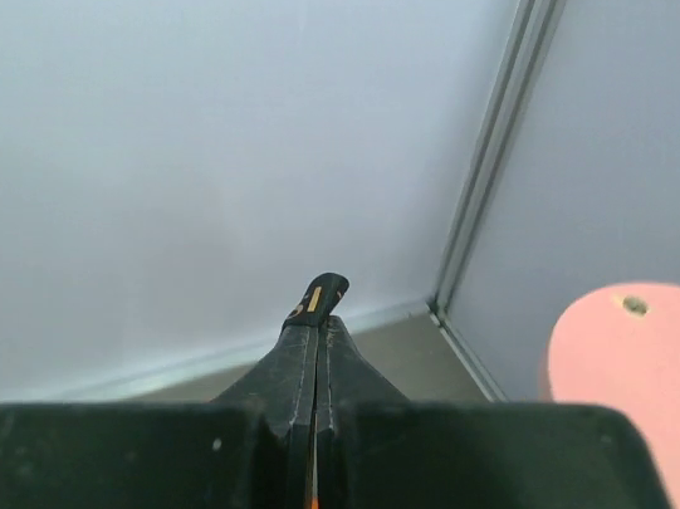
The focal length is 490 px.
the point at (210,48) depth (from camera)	41.1 cm.
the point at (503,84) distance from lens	54.8 cm.
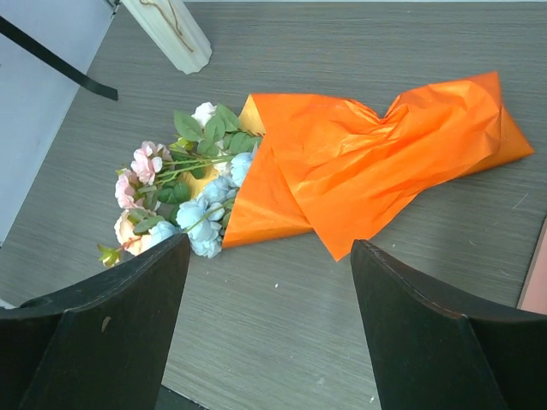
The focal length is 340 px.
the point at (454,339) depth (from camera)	6.5 cm.
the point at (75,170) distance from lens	67.8 cm.
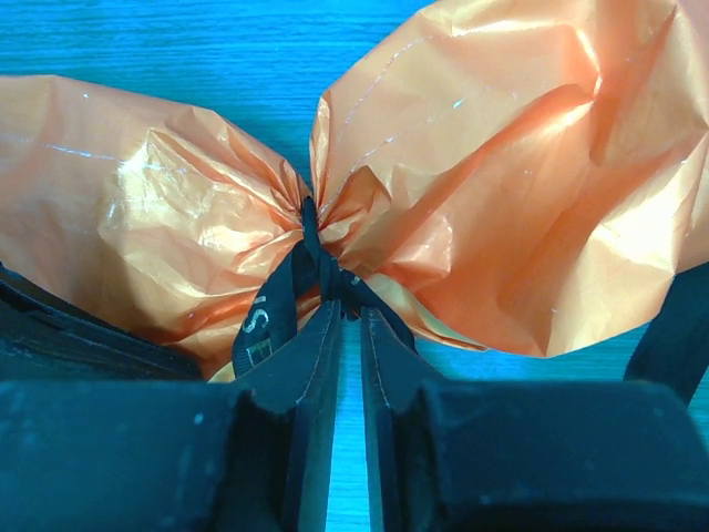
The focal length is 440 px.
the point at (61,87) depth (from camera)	16.7 cm.
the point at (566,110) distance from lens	15.7 cm.
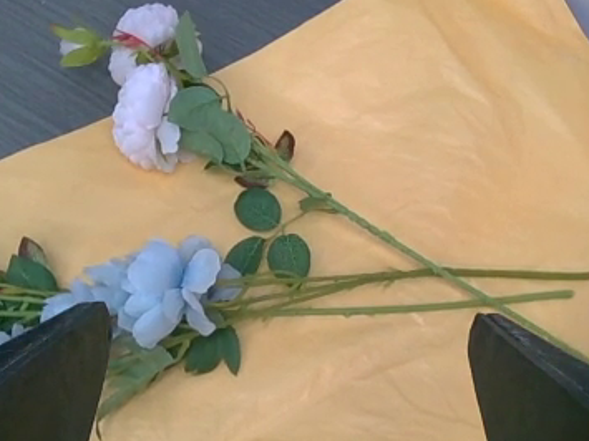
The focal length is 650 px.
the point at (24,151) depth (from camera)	49.9 cm.
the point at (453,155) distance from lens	53.8 cm.
